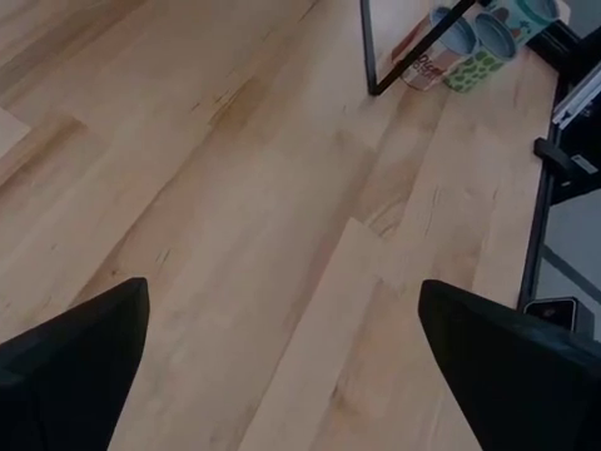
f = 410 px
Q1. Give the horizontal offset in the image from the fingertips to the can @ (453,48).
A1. Right by 187mm

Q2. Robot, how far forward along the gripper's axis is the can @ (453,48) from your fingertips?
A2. Approximately 341mm

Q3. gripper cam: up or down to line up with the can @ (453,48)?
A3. Up

